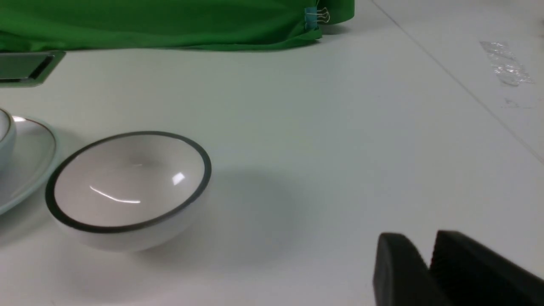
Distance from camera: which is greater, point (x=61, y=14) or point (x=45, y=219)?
Point (x=61, y=14).
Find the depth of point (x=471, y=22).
~758 mm.
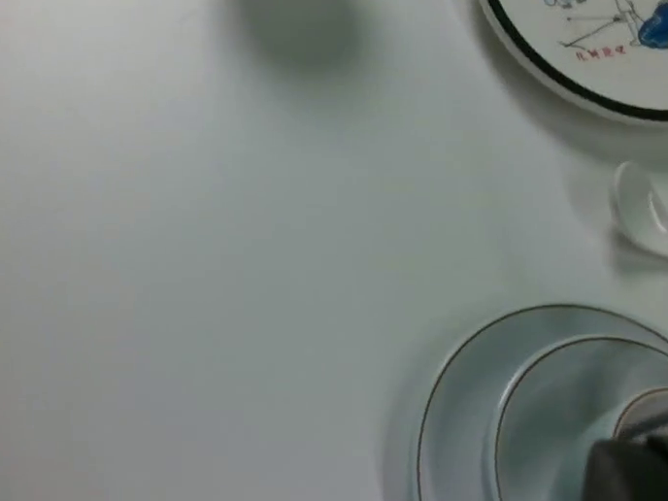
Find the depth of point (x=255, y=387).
~350 mm.
